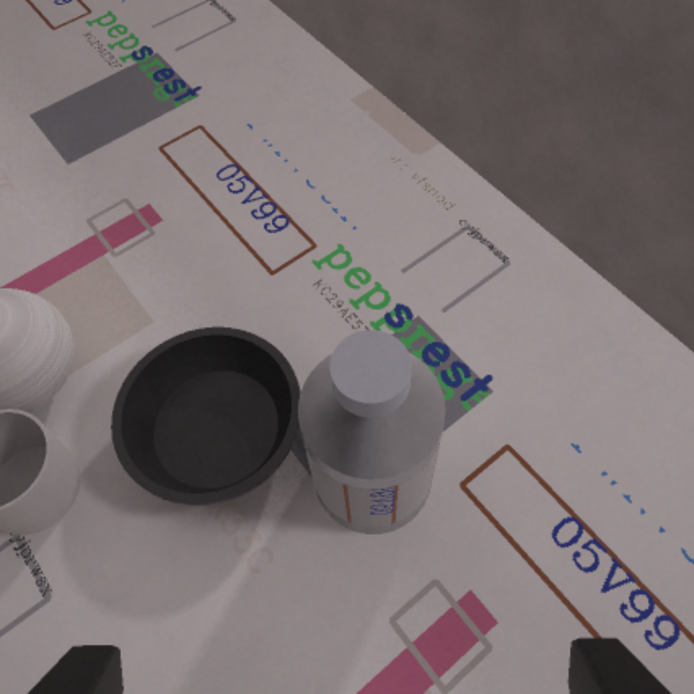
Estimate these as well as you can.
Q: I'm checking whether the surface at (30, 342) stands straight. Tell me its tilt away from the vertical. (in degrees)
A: Approx. 41 degrees.
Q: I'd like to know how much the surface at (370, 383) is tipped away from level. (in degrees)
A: Approx. 0 degrees.
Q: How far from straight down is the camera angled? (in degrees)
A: Approx. 28 degrees.
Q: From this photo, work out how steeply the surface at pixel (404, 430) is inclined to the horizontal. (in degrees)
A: Approx. 55 degrees.
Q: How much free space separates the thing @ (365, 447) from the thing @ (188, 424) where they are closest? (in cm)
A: Approx. 0.8 centimeters.
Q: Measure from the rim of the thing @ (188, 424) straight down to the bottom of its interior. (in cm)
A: Approx. 2.3 centimeters.
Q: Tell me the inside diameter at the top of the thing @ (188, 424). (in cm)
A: Approx. 8.5 centimeters.
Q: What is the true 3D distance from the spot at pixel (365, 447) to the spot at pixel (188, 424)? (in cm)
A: Approx. 14.0 centimeters.
